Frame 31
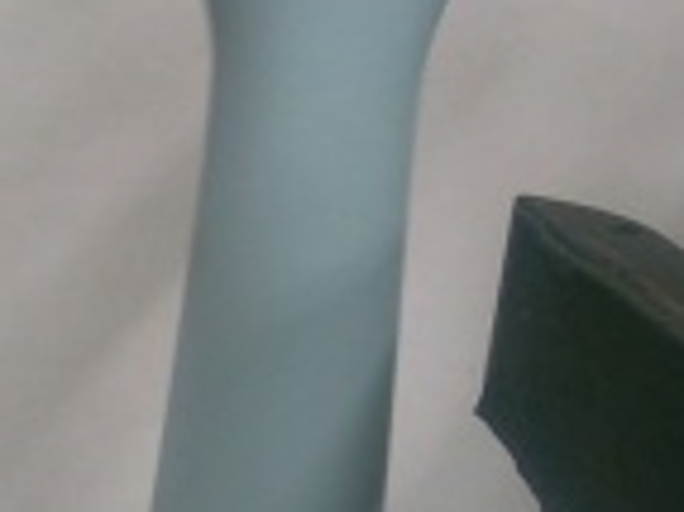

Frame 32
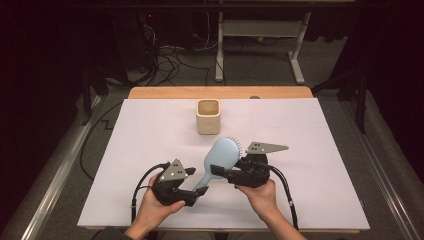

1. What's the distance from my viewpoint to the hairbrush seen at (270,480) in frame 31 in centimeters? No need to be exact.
11
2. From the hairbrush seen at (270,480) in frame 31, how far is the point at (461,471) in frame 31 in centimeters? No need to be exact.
9
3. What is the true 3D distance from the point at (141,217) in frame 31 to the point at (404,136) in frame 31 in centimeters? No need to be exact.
11
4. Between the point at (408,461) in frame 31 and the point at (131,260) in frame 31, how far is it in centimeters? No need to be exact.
7
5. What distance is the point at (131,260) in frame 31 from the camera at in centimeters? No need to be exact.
21
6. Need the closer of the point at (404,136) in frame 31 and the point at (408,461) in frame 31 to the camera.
point at (404,136) in frame 31
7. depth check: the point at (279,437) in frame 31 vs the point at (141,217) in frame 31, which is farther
point at (141,217) in frame 31
